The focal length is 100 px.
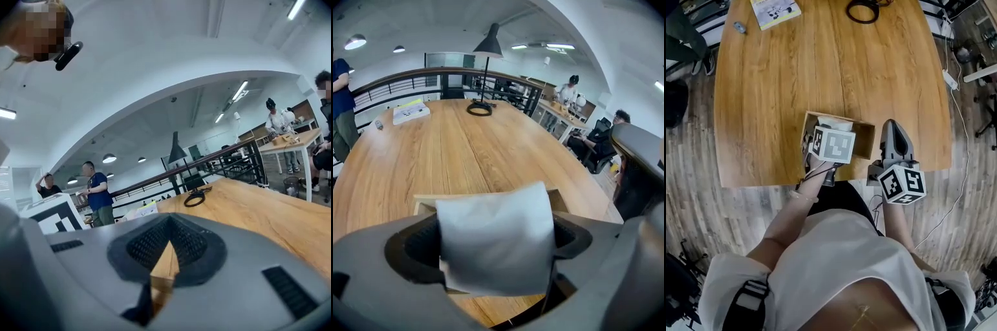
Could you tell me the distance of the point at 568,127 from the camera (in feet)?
3.809

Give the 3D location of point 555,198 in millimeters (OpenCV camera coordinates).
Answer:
(102, 58, 159)

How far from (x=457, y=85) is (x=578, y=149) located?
691.8 cm

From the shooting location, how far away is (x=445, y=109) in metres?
0.455

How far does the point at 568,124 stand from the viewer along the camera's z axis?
45.17 inches

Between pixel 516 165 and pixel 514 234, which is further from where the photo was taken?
pixel 516 165

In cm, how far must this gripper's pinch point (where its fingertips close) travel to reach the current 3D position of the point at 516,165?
19.7

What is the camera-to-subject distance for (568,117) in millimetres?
1183

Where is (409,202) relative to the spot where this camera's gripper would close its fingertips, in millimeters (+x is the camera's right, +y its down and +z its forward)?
(-187, 25, 43)

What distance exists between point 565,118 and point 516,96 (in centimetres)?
75.8

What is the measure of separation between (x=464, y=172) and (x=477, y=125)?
248 millimetres

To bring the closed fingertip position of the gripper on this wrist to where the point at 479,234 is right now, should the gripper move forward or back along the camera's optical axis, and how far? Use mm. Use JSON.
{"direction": "back", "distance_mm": 51}

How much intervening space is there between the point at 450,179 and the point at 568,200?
332 mm

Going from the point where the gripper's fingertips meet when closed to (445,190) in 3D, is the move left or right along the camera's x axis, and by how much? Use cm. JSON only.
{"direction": "left", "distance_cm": 11.8}

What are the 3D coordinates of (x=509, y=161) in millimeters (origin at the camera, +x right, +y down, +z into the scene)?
(34, -11, 295)

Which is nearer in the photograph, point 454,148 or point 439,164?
point 439,164

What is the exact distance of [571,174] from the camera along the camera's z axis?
33.2 cm

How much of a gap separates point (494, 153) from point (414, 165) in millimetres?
234

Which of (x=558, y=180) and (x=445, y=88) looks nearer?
(x=558, y=180)

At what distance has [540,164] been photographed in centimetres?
32.3

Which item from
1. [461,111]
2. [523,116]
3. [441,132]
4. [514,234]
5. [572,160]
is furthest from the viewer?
[523,116]

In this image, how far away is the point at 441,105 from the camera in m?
0.491

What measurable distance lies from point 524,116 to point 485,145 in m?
0.447

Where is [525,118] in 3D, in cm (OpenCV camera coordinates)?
(18.0, -30.4, 59.1)

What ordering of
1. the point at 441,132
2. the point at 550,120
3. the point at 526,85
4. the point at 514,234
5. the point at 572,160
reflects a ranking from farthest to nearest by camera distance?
the point at 550,120, the point at 526,85, the point at 572,160, the point at 441,132, the point at 514,234

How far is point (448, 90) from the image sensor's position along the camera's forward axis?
77.0 centimetres

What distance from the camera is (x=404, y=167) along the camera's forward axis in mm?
195
